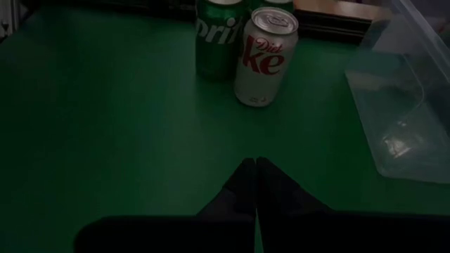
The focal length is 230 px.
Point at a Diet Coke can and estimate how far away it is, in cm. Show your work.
Position in the image: (264, 60)
Opposite edges: (242, 52), (290, 61)
Apparent size = √((290 − 242)² + (61 − 52)²) = 49 px
Actual size ≈ 5.8 cm
Distance = focal length × actual size / apparent size = 230 × 5.8 / 49 = 27.2 cm
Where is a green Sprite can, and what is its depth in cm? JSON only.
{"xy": [216, 39], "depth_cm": 29.8}
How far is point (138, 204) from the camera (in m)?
0.245
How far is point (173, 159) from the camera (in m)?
0.280
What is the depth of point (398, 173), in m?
0.296
